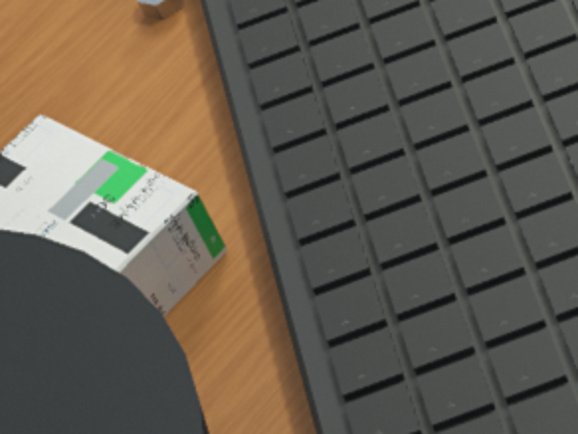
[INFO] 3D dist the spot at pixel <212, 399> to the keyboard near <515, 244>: 9 centimeters.
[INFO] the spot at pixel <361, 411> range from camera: 48 centimeters.
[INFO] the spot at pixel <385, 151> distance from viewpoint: 54 centimeters.
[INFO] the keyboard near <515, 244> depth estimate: 51 centimeters.
